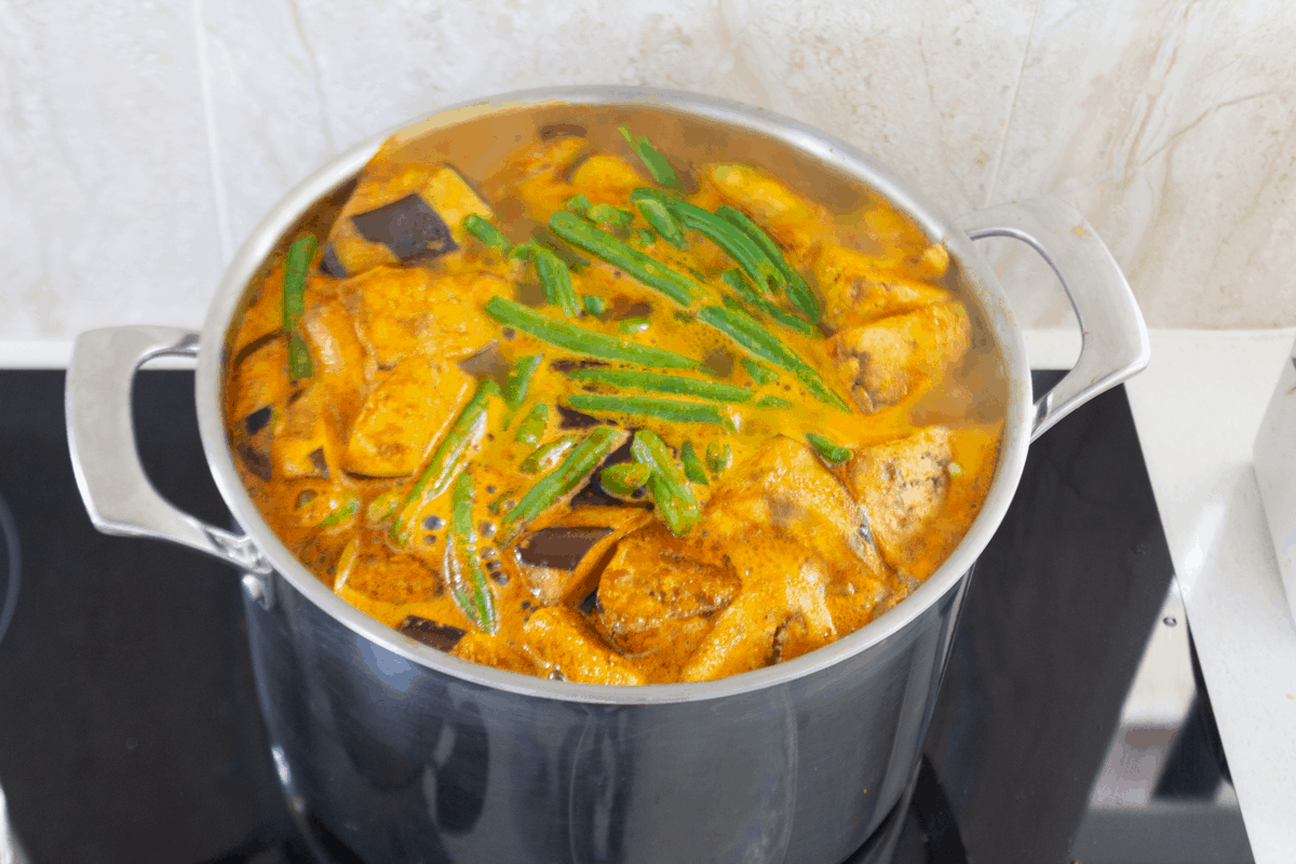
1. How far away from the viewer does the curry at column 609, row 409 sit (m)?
0.523 meters
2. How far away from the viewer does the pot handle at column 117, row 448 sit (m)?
0.476 meters
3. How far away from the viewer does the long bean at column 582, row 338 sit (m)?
0.534 meters
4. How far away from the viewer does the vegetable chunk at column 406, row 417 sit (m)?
0.509 meters
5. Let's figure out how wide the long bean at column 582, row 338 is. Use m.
0.007 meters
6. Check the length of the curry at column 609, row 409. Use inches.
9.3 inches
